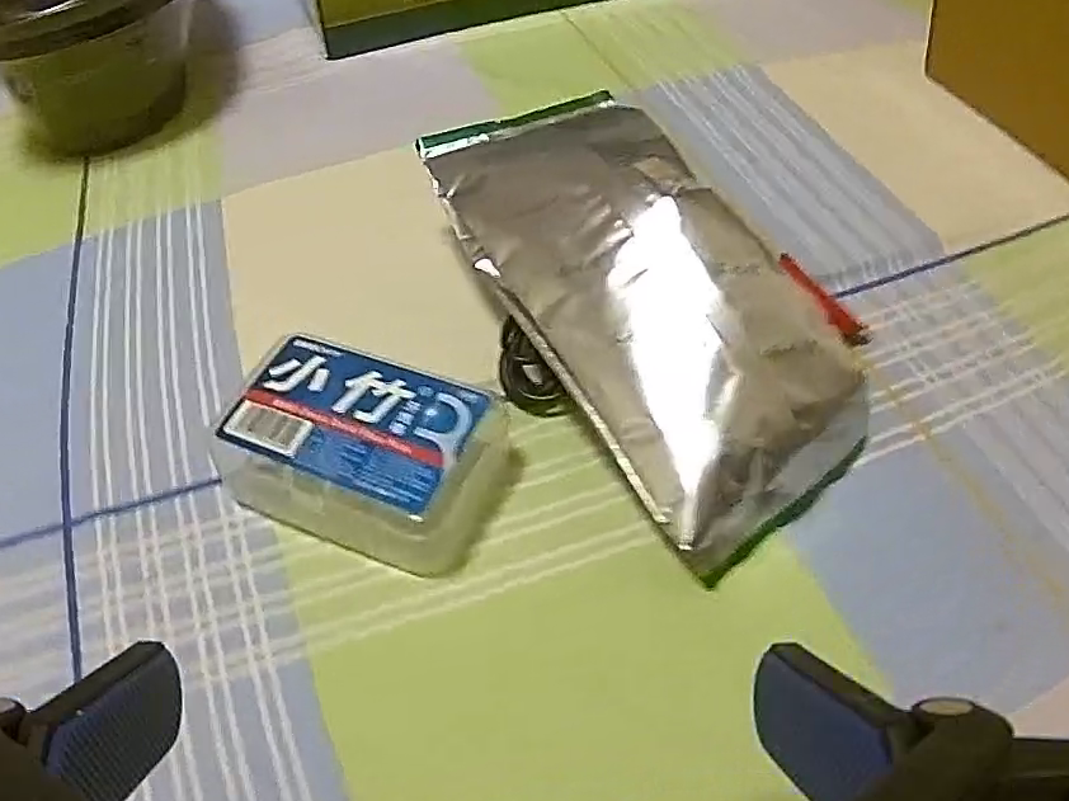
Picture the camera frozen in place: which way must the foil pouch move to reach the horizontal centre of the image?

left

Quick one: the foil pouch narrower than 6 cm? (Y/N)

N

